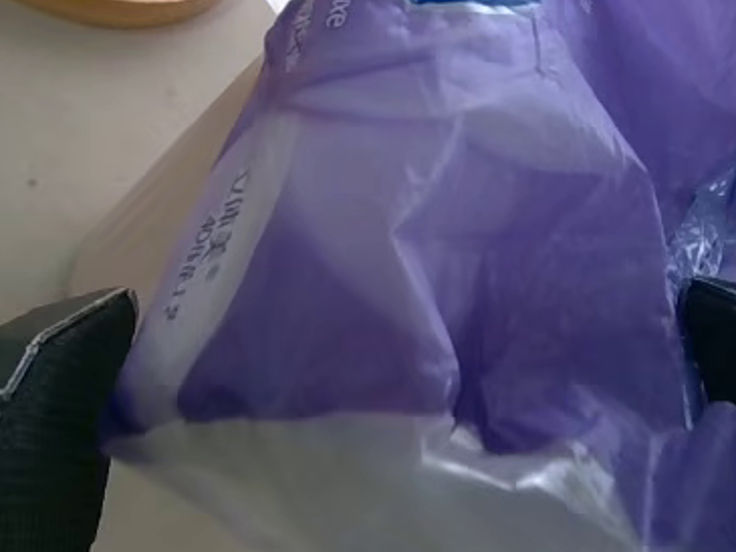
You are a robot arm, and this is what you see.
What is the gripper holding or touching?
The gripper's fingers are on either side of a purple and white plastic package, though firm contact isn't clear.
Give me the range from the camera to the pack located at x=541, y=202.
I'd say 0.085 metres.
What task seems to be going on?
The gripper seems to be picking up or placing a soft plastic package.
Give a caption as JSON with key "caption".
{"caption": "A crinkled purple and white plastic package between two dark gripper fingers"}
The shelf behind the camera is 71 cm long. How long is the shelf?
The shelf is 71 cm long.
